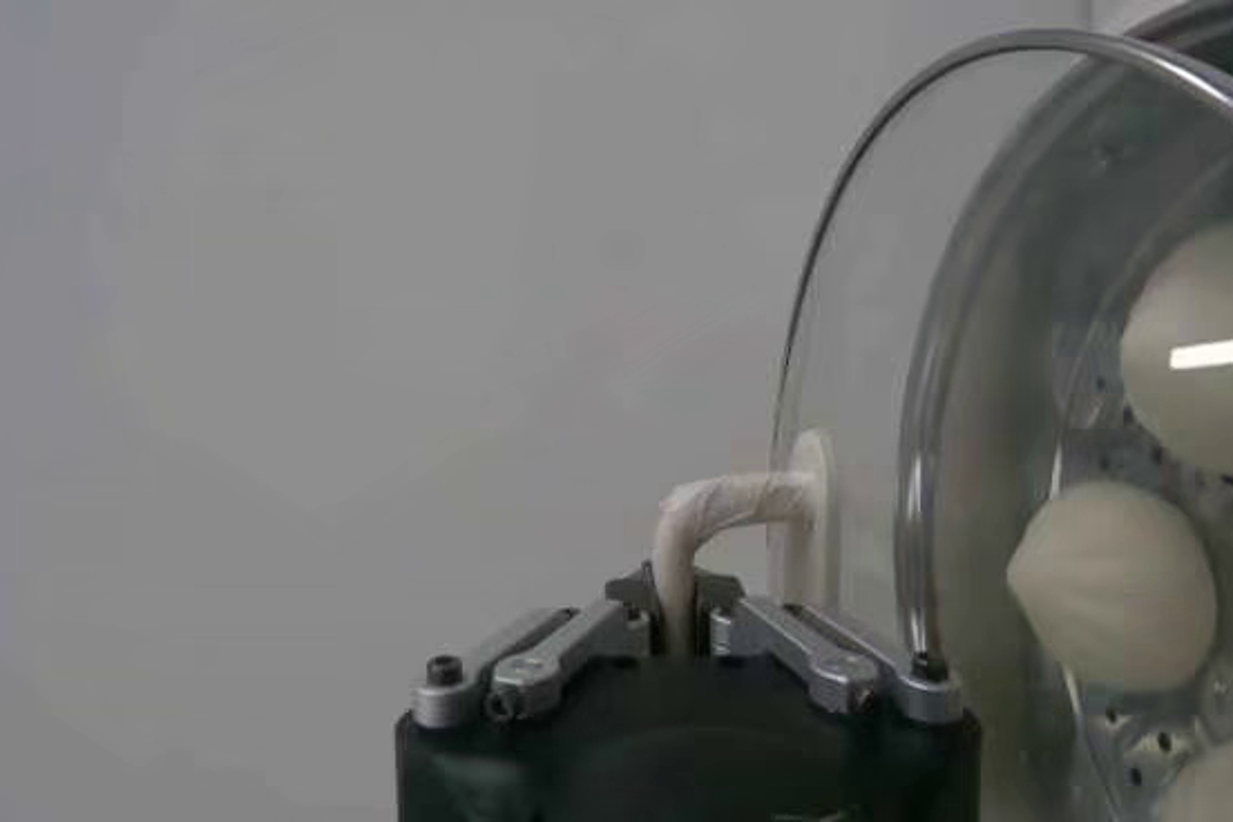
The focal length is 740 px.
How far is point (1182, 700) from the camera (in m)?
0.248
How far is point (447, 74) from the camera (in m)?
0.531
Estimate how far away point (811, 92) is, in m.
0.547
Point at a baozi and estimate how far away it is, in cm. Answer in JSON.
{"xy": [1115, 586], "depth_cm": 24.2}
